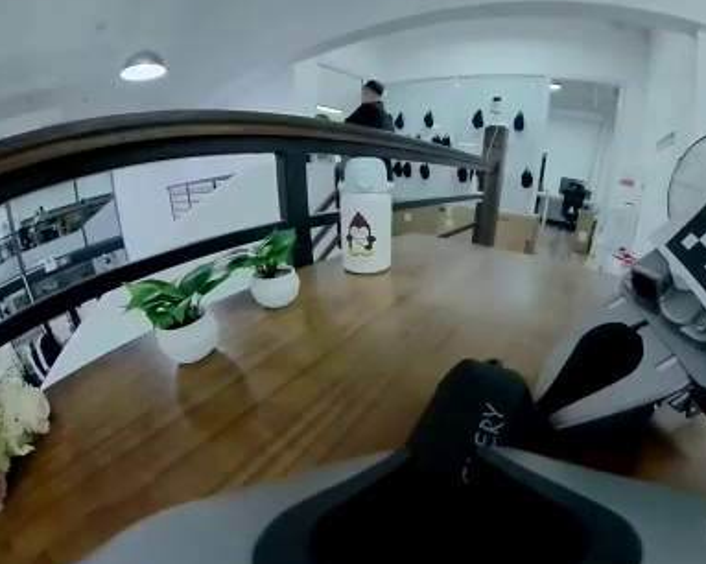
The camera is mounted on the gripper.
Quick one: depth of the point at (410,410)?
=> 7.6 in.
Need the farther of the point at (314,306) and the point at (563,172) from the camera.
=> The point at (563,172).
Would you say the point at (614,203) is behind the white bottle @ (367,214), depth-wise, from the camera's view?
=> Yes.
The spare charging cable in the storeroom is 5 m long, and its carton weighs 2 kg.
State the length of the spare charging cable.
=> 5 m
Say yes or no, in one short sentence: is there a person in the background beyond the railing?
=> Yes, there is a person beyond the railing.
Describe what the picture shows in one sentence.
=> A wooden table beside a dark railing holds two small potted plants and a white bottle with a penguin on it, with a dark gripper in the foreground and a bright room behind.
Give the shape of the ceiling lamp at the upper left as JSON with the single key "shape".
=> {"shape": "dome"}
